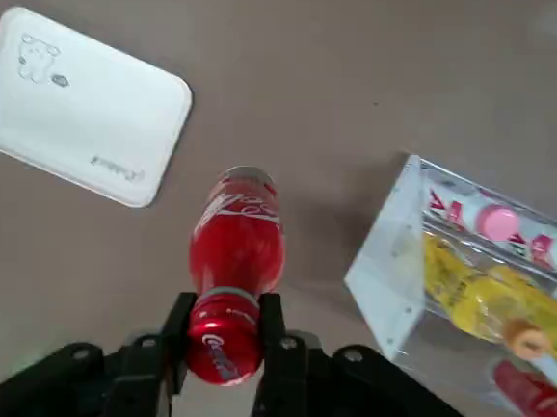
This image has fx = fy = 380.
Q1. For the cap at (x=495, y=221) and the red cola bottle, whose distance to the camera is larger?
A1. cap

Q2. How wide is the cap at (x=495, y=221) from the gripper's point of view? Give it in cm.
A2. 4.3

